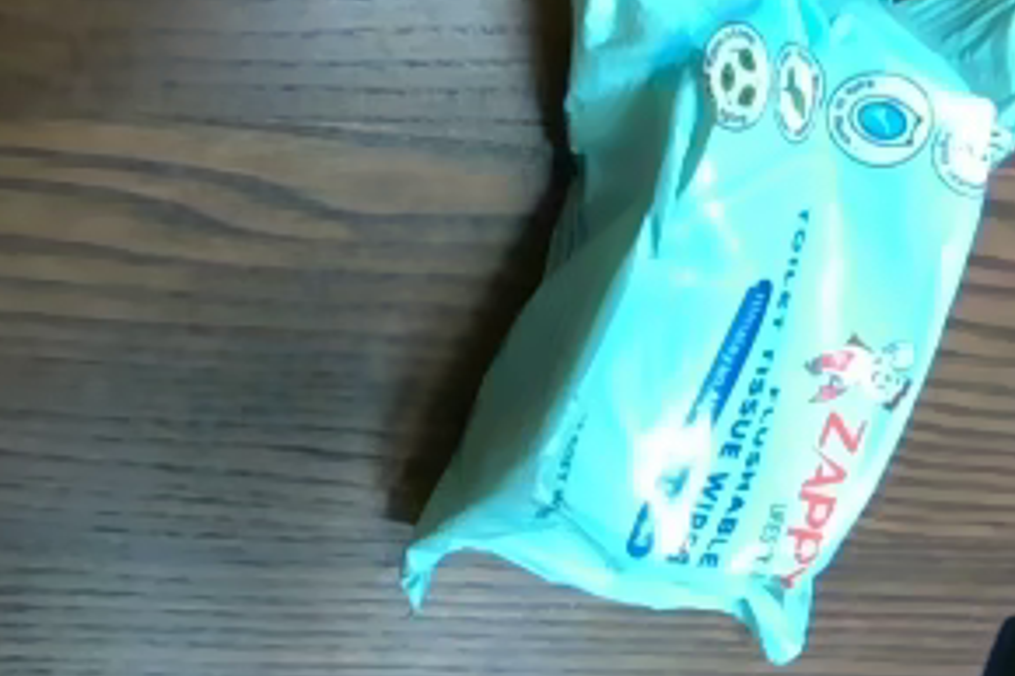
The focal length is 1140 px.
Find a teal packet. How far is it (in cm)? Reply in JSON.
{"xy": [799, 113], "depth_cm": 15.9}
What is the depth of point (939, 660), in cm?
23.3
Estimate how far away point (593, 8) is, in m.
0.163
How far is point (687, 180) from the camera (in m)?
0.161
